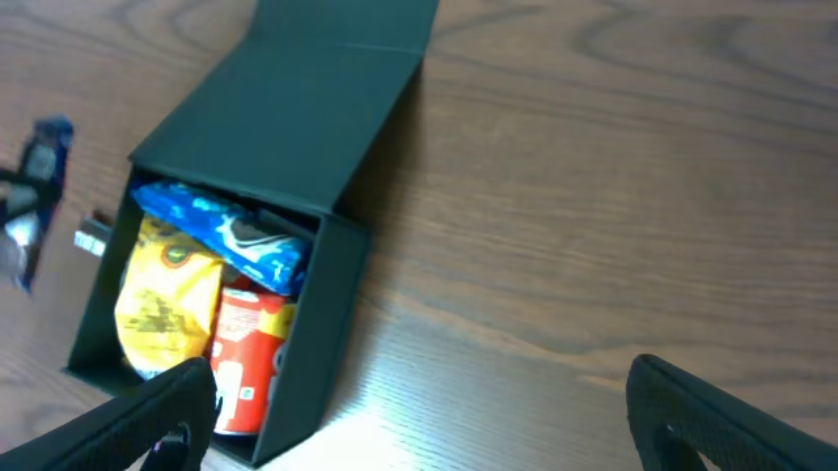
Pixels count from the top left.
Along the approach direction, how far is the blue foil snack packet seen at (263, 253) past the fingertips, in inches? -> 7.7 inches
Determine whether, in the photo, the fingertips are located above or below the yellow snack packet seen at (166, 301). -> below
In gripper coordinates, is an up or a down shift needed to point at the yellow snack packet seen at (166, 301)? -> down
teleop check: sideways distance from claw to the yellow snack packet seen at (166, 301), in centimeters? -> left: 19.9 centimeters
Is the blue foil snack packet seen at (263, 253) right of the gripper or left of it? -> left
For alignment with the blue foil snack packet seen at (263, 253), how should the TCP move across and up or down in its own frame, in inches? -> left: 4.3 inches, then down: 2.6 inches
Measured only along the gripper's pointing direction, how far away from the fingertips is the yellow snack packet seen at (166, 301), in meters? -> 0.211 meters
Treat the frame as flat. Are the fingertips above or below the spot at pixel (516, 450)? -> above
